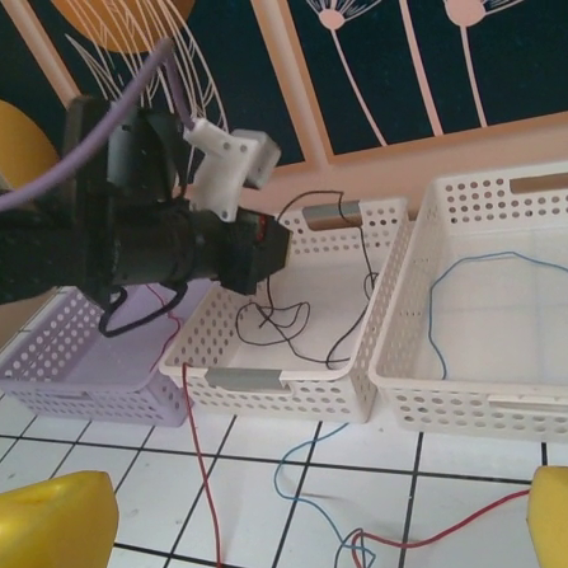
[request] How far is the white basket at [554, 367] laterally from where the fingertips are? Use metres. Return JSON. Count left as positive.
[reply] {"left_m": -0.218}
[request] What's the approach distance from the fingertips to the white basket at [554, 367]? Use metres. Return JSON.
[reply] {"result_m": 0.314}
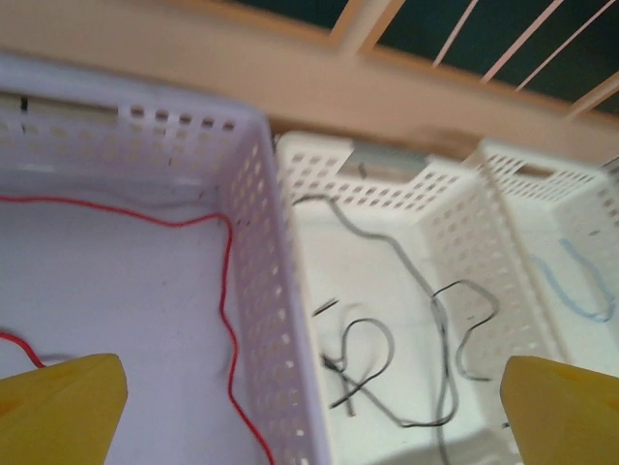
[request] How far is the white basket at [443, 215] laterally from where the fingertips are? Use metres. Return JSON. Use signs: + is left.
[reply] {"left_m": -0.133}
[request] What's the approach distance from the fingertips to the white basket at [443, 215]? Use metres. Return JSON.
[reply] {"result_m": 0.285}
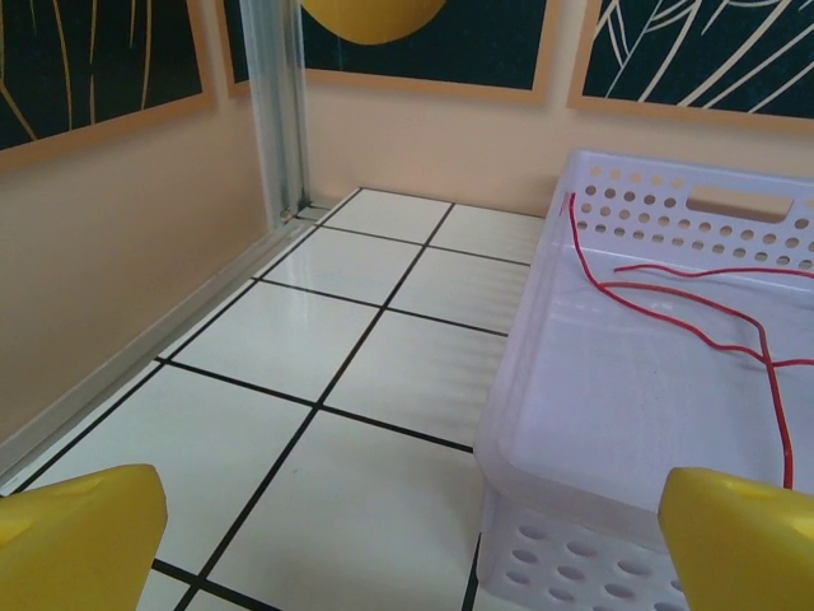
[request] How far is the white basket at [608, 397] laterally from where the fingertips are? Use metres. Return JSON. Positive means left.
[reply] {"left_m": -0.111}
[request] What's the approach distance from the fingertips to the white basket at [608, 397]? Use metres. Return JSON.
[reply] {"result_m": 0.159}
